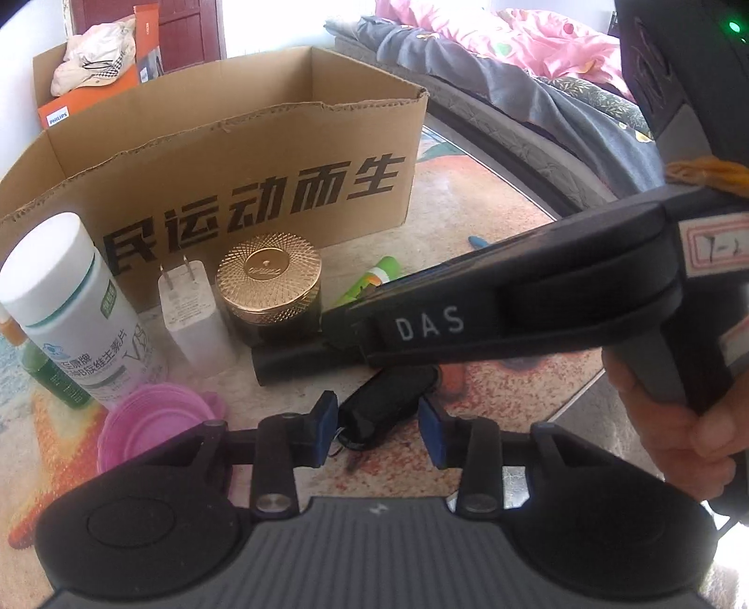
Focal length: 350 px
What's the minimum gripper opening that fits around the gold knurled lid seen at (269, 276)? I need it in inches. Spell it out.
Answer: two inches
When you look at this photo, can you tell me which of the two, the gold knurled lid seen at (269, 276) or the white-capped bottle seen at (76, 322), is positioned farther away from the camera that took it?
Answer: the gold knurled lid
